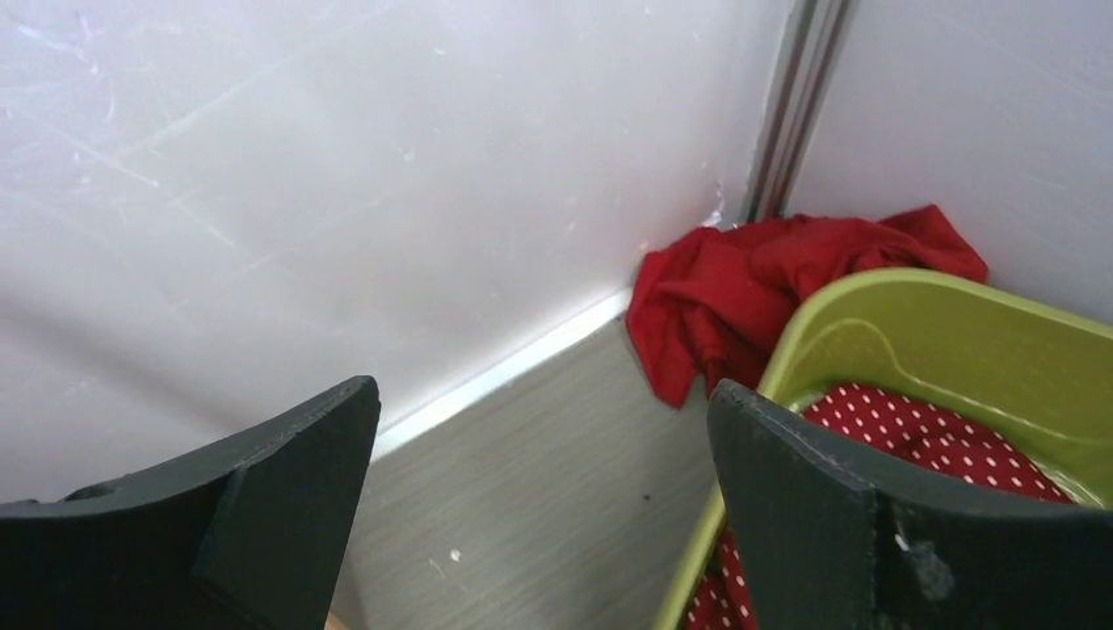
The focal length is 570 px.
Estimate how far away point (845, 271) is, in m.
0.393
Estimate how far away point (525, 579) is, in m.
0.436
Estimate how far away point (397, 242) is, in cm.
35.3
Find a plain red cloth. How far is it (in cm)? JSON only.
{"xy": [725, 285], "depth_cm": 46.3}
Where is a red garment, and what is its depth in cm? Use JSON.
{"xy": [894, 423], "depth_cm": 40.1}
